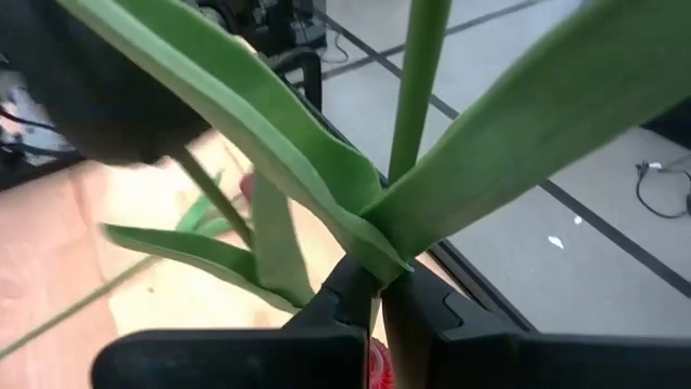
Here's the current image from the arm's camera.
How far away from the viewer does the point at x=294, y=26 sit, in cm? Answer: 210.1 cm
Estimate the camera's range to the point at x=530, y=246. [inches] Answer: 54.2 in
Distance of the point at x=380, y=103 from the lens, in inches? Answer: 73.9 in
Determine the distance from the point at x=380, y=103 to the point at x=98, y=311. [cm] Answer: 171.0 cm
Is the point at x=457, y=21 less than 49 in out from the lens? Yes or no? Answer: no
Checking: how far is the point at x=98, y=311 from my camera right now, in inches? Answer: 13.2 in
